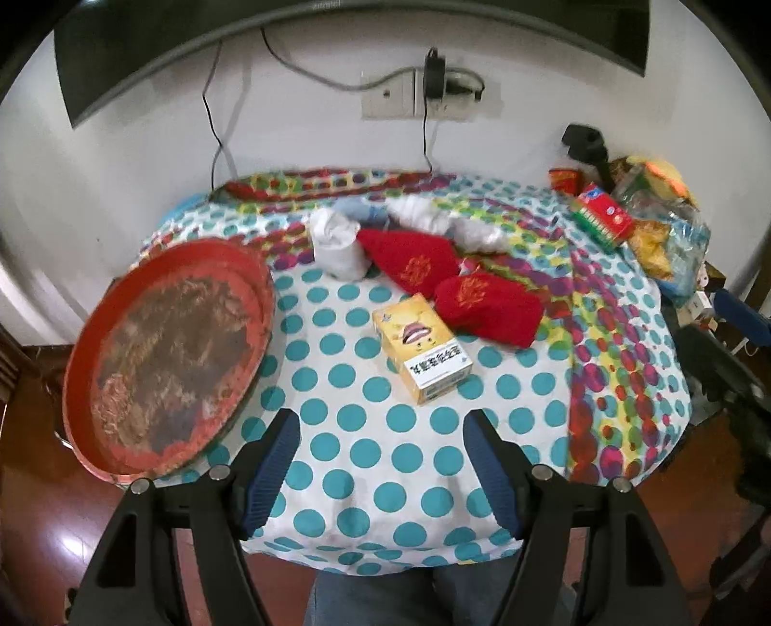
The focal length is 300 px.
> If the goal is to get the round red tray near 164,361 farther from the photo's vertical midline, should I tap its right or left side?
Right
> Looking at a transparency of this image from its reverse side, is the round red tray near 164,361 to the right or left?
Right
